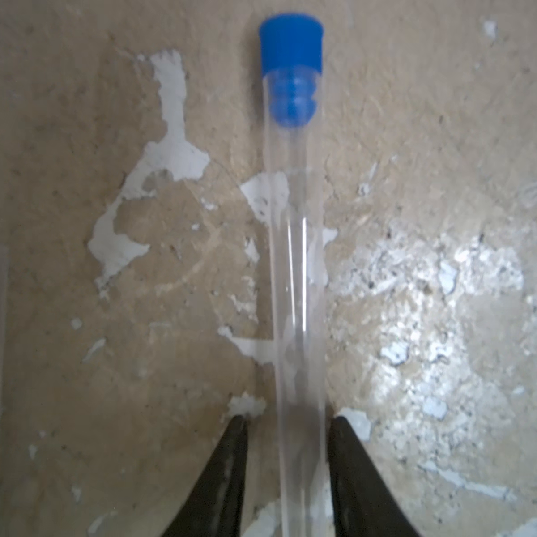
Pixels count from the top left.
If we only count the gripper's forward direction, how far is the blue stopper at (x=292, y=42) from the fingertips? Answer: It's 2.4 cm.
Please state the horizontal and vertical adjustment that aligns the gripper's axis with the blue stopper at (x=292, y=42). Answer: You'd move 0.1 cm to the right and 10.0 cm up.
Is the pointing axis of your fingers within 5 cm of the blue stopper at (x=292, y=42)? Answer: no
